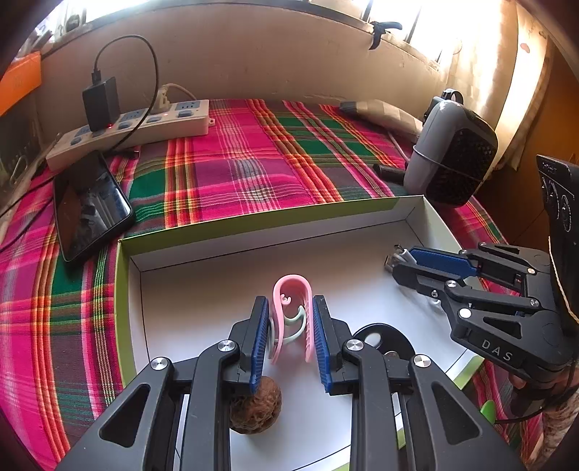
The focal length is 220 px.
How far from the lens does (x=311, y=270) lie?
0.15 metres

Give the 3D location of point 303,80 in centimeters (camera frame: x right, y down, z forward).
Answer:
(2.7, -33.2, 35.8)

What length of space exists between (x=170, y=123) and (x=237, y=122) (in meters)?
0.10

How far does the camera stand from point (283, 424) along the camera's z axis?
0.299 ft

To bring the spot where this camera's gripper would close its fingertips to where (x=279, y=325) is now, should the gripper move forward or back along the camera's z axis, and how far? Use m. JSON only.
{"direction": "back", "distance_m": 0.024}

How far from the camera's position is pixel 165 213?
6.10 inches

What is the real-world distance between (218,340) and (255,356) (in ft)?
0.16

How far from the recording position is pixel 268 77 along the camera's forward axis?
0.34 metres

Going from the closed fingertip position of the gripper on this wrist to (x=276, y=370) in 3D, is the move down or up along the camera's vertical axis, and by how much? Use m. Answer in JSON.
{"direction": "down", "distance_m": 0.033}

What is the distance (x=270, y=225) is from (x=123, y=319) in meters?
0.10

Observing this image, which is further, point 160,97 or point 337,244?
point 160,97

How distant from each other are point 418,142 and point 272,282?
0.21m

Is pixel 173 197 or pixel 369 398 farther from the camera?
pixel 173 197

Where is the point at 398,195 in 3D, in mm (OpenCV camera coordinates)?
(128, -60, 237)

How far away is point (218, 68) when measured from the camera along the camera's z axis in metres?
0.29

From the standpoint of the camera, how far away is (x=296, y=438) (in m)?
0.09

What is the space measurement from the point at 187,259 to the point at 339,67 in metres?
0.47

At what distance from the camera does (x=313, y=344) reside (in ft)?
0.35

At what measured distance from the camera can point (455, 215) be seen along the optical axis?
0.25 meters

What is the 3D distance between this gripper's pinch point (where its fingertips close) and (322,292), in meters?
0.03

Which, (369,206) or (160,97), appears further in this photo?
(160,97)

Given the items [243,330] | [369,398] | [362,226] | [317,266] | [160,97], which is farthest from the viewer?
[160,97]

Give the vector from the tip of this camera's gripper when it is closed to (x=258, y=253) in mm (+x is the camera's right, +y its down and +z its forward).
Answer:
(-21, -30, 20)

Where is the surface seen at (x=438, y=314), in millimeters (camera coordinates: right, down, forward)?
(123, 57, 149)

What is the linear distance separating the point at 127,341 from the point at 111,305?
4.7 cm

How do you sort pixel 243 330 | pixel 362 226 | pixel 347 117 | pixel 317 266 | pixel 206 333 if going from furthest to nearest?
pixel 347 117, pixel 362 226, pixel 317 266, pixel 206 333, pixel 243 330

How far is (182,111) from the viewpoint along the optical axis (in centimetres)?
21.6
